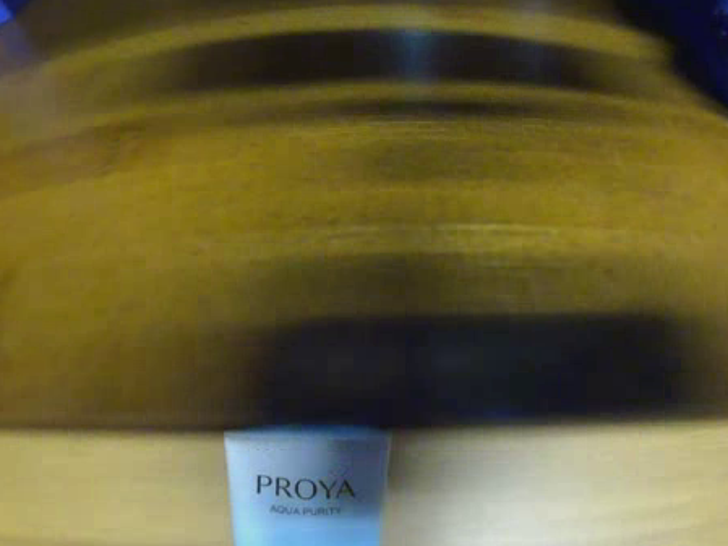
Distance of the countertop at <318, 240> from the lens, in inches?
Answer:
approximately 3.4 inches
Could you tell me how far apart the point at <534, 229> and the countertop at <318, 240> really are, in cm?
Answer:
approximately 3.6 centimetres
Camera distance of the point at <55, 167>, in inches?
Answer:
approximately 4.1 inches
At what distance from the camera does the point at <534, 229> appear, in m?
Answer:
approximately 0.088 metres
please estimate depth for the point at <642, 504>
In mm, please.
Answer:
approximately 143 millimetres
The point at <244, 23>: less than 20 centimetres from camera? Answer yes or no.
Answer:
yes
